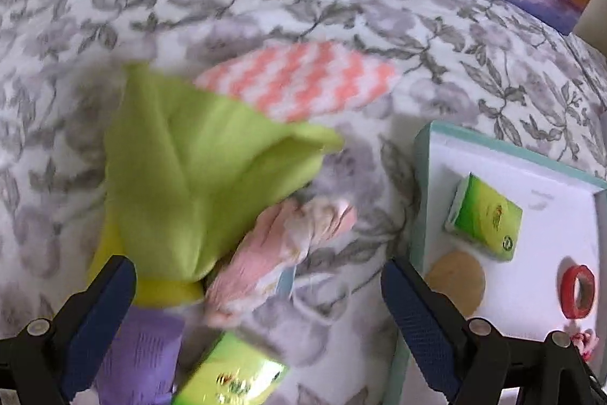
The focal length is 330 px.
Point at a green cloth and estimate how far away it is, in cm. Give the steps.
Pixel: (196, 162)
Edges: (175, 280), (237, 101)
Size in the image = √((237 − 175)² + (280 − 101)²) = 189 px
True size ≈ 9.9 cm
Depth = focal length × true size / size in the image = 330 × 9.9 / 189 = 17.3 cm
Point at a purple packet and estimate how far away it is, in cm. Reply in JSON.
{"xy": [134, 380], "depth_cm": 15.2}
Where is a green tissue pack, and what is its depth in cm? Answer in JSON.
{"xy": [481, 215], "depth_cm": 19.6}
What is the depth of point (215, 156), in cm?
17.6
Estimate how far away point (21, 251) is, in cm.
20.7
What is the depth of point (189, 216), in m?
0.16
